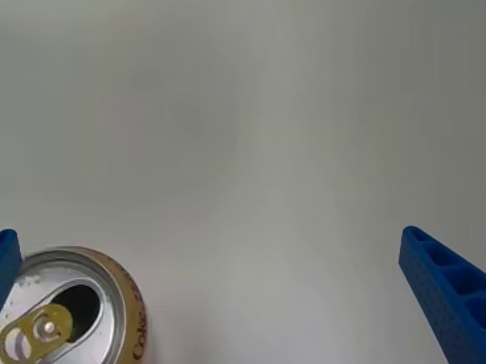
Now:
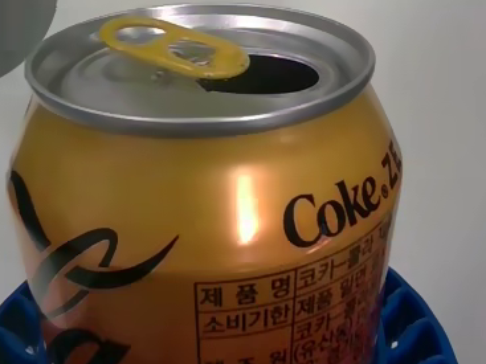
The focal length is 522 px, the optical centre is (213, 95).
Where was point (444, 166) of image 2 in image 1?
[417, 111]
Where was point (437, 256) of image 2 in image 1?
[450, 197]
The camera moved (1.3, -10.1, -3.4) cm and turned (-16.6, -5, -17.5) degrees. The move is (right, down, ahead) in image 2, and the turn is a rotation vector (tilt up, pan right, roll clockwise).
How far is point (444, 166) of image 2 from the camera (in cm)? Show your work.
Same point in image 1: (417, 111)
Lens distortion: small
Corrected for the turn = (417, 111) rotated by (16.6, 5, 17.5) degrees = (483, 29)
Parallax in y = 29 - 166 = -137 px
Pixels from centre = 29 - 95 = -66 px
Depth = (focal length · move down - pixels from centre · move ahead) / parallax = (522 · (-10.1) - (-66) · (-3.4)) / (-137) = (-5272.2 - 224.4) / (-137) = -5496.6 / (-137) = 40.1 cm
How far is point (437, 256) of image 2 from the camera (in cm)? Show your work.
Same point in image 1: (450, 197)
Lens distortion: small
Corrected for the turn = (450, 197) rotated by (16.6, 5, 17.5) degrees = (478, 122)
Parallax in y = 122 - 256 = -134 px
Pixels from centre = 122 - 95 = 27 px
Depth = (focal length · move down - pixels from centre · move ahead) / parallax = (522 · (-10.1) - 27 · (-3.4)) / (-134) = (-5272.2 - (-91.8)) / (-134) = -5180.4 / (-134) = 38.7 cm
